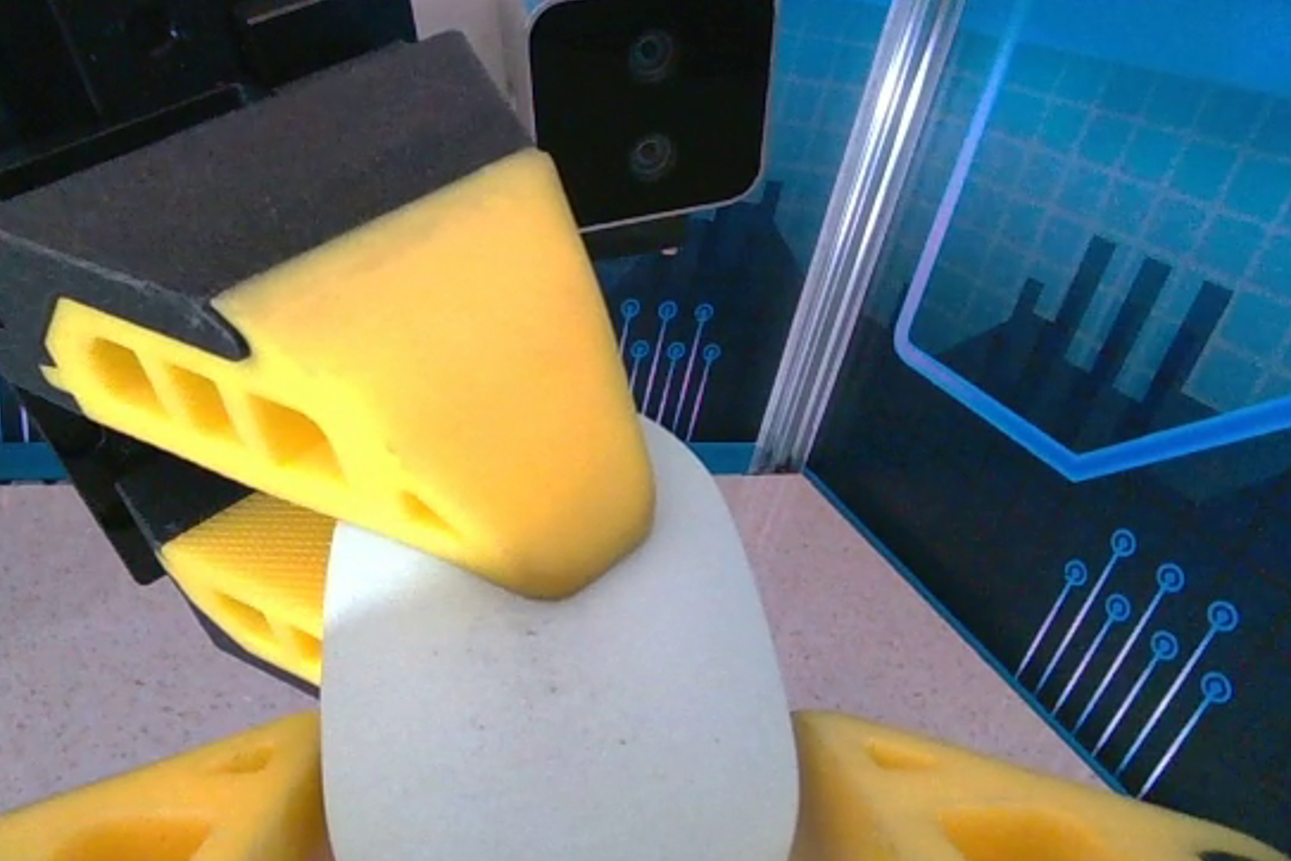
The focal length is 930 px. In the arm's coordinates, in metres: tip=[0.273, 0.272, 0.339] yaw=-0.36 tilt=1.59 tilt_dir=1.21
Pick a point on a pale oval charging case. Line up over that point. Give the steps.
Pale oval charging case: at (552, 762)
Where the gripper would land: (569, 759)
Offset right in the picture ≈ -0.004 m
Offset up in the picture ≈ -0.010 m
Picture right, in the arm's axes = (cos(yaw), sin(yaw)) = (cos(-0.36), sin(-0.36)) = (0.936, -0.352)
Picture up, in the arm's axes = (-sin(yaw), cos(yaw)) = (0.352, 0.936)
Move = offset right * picture right + offset up * picture up = -0.004 * (0.936, -0.352) + (-0.010) * (0.352, 0.936) = (-0.007, -0.008) m
Target = tip + move = (0.273, 0.272) + (-0.007, -0.008) = (0.266, 0.264) m
Distance to move = sqrt((-0.007)^2 + (-0.008)^2) = 0.011 m
Lined up before the move (within 0.02 m)? 0.011 < 0.02, so yes
